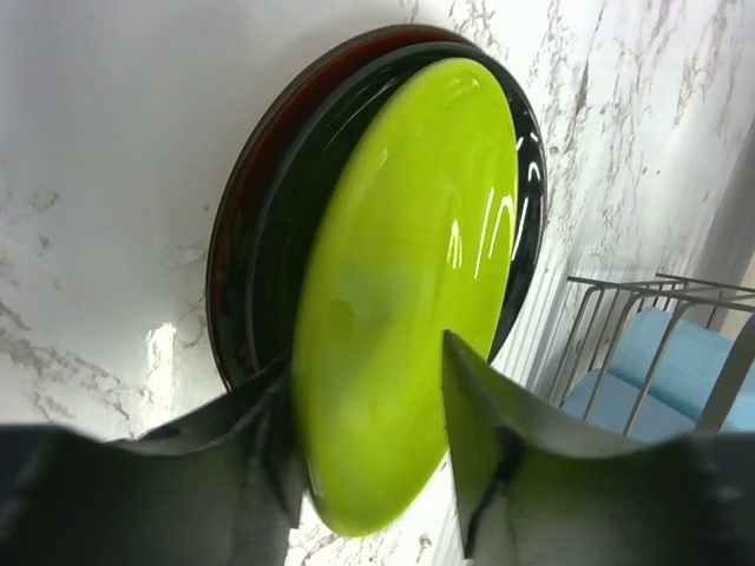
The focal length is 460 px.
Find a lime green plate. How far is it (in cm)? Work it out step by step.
Position in the image: (409, 262)
Opposite edges: (345, 534), (458, 59)
Size in pixels = √((458 - 345)² + (534 - 59)²) = 488 px
Physical size ≈ 13.6 cm
Depth = focal length · physical size / size in pixels = 460 · 13.6 / 488 = 12.8 cm
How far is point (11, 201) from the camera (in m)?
0.113
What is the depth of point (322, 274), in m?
0.102
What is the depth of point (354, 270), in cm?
10.8
